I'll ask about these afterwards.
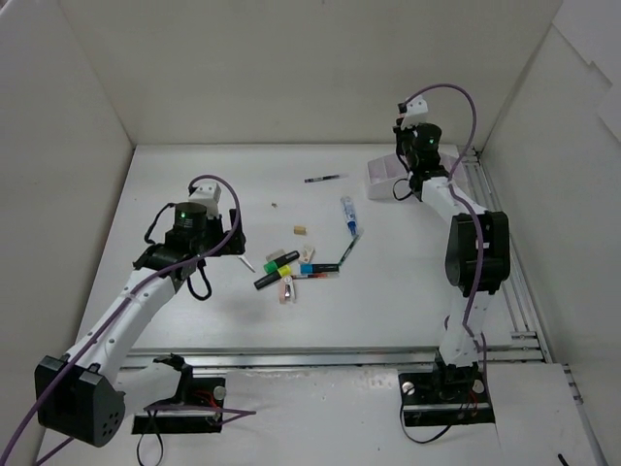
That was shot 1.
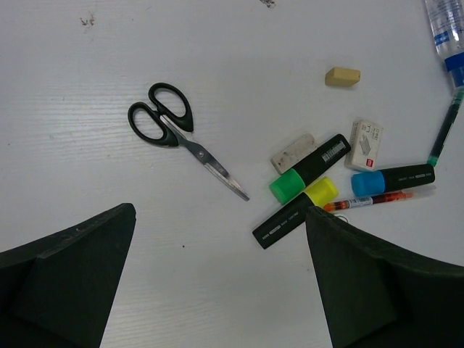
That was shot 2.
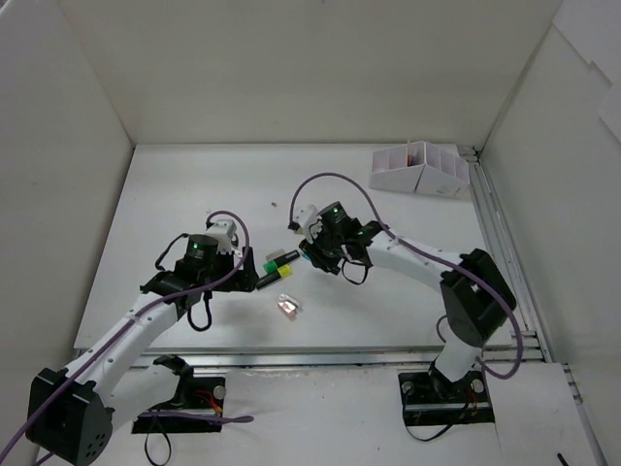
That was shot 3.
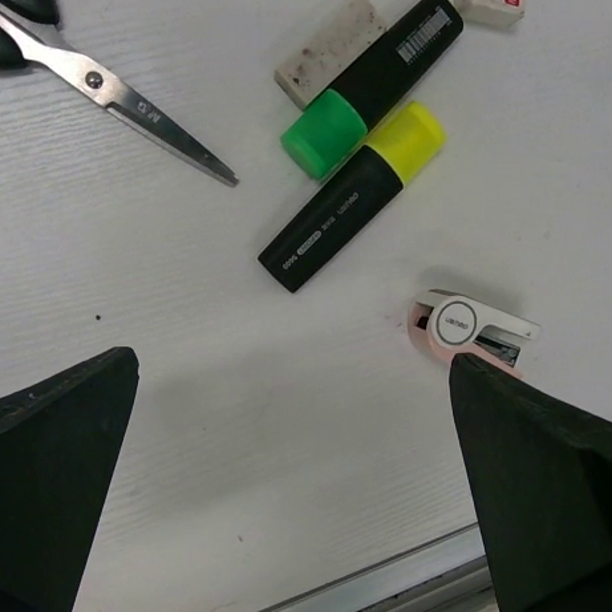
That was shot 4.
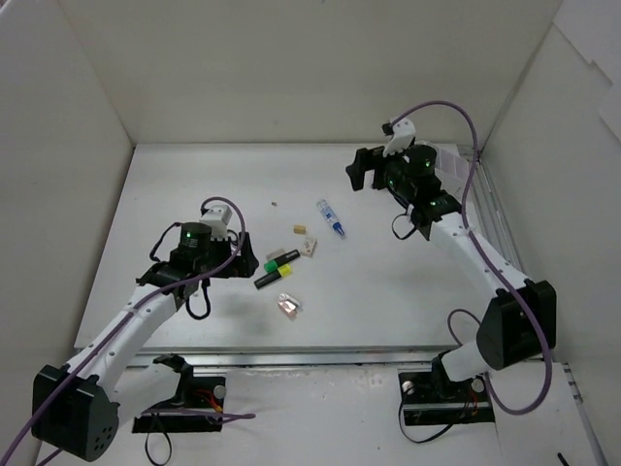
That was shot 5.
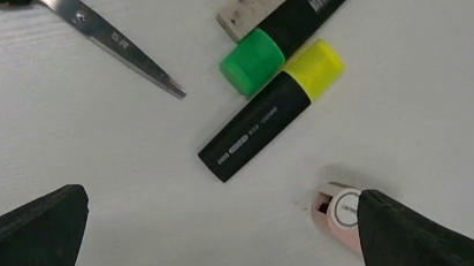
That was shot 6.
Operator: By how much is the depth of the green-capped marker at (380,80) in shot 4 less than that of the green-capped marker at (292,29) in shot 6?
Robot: 0.035 metres.
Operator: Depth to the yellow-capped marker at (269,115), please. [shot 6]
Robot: 0.265 metres.
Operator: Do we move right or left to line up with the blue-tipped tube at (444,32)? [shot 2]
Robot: Right.
